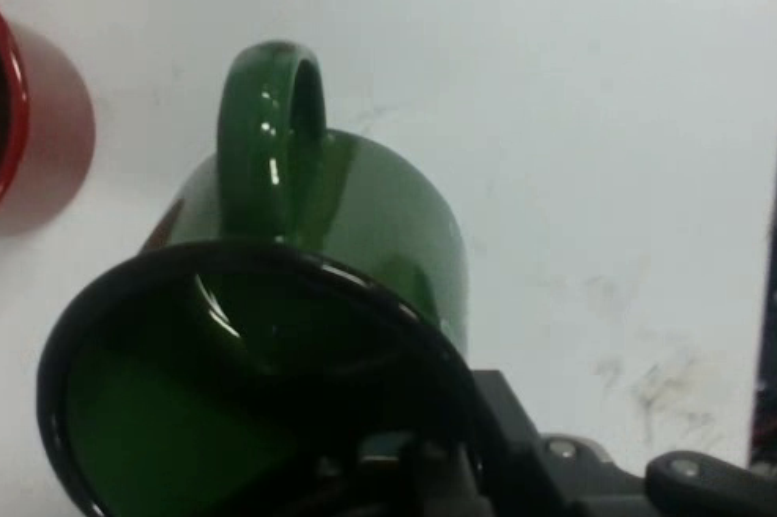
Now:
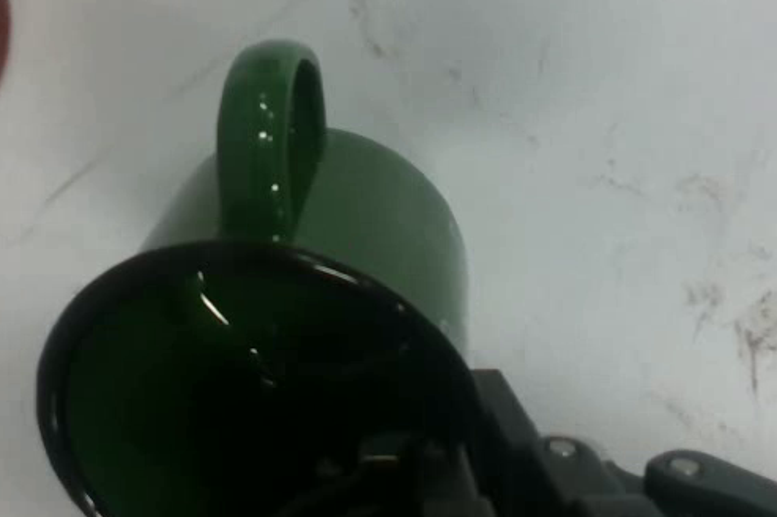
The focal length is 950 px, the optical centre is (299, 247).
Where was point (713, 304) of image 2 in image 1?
[615, 375]
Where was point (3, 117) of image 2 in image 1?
[79, 215]
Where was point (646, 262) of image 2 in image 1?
[566, 341]
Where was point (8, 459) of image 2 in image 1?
[43, 504]
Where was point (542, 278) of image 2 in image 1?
[490, 351]
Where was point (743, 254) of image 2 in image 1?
[635, 336]
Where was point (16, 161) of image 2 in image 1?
[84, 250]
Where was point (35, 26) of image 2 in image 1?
[113, 148]
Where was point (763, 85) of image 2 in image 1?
[643, 214]
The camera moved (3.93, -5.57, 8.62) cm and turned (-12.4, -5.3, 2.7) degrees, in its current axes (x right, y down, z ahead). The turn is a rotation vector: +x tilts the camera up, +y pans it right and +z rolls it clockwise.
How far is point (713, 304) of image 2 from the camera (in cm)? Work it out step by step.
Same point in image 1: (615, 375)
Lens distortion: small
Without the rotation = (615, 375) rotated by (12.4, 5.3, -2.7) degrees = (716, 152)
Parallax in y = 152 − 304 = -152 px
Pixels from centre = 152 − 247 = -95 px
Depth = (focal length × move down − pixels from centre × move ahead) / parallax = (950 × (-5.57) − (-95) × 8.62) / (-152) = (-5291.5 − (-818.9)) / (-152) = -4472.6 / (-152) = 29.4 cm
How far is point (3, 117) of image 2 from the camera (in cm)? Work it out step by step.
Same point in image 1: (79, 215)
Lens distortion: small
Without the rotation = (79, 215) rotated by (12.4, 5.3, -2.7) degrees = (159, 15)
Parallax in x = 159 − 3 = 156 px
Pixels from centre = 159 − 299 = -140 px
Depth = (focal length × move right − pixels from centre × move ahead) / parallax = (950 × 3.93 − (-140) × 8.62) / 156 = (3733.5 − (-1206.8)) / 156 = 4940.3 / 156 = 31.7 cm
